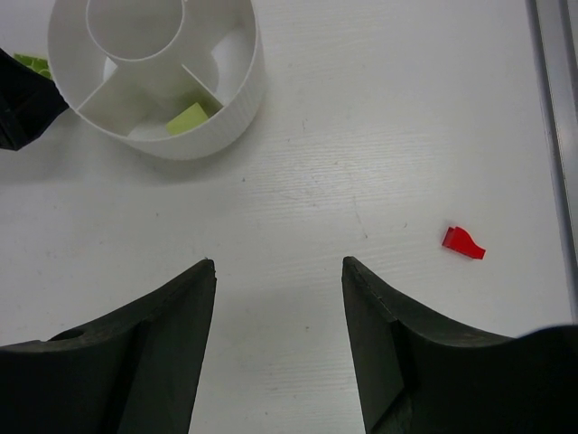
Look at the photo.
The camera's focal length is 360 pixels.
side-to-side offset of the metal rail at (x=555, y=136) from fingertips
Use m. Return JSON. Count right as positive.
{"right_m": 0.255}
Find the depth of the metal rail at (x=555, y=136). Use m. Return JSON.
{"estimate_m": 0.331}
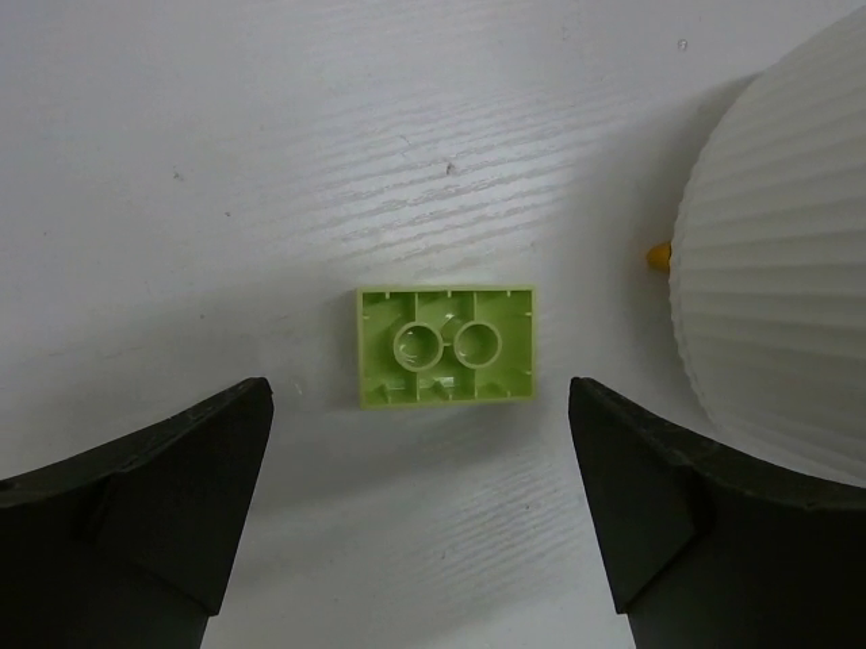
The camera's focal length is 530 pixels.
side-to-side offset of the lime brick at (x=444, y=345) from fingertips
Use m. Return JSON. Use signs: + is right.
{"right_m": 0.008}
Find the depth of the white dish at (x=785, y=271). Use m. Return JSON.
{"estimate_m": 0.108}
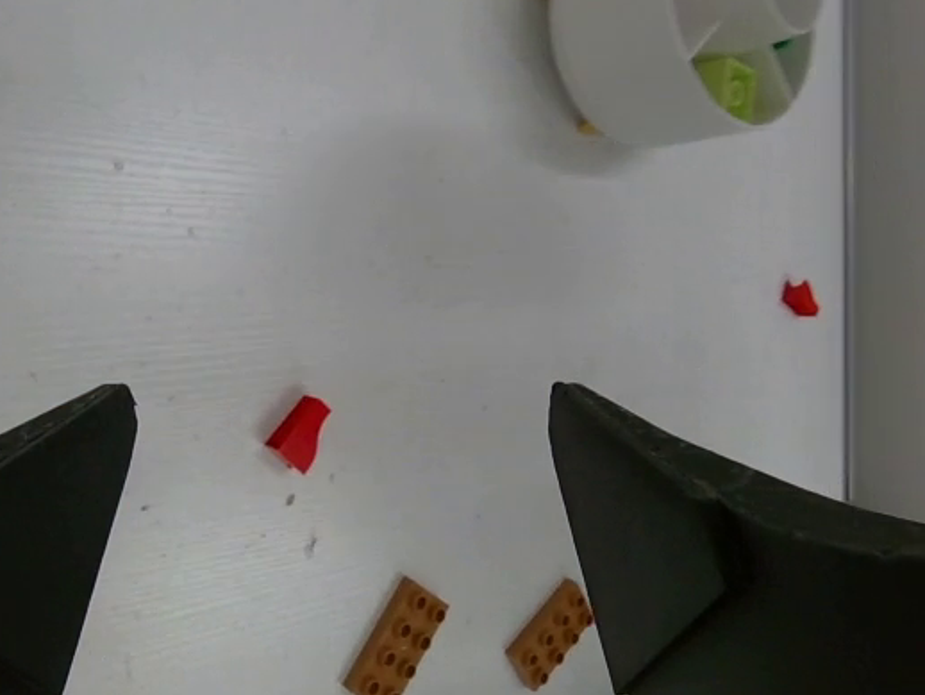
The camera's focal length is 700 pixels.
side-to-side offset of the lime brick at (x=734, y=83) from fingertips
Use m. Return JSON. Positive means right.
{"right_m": 0.217}
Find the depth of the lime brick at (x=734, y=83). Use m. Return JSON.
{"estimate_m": 0.392}
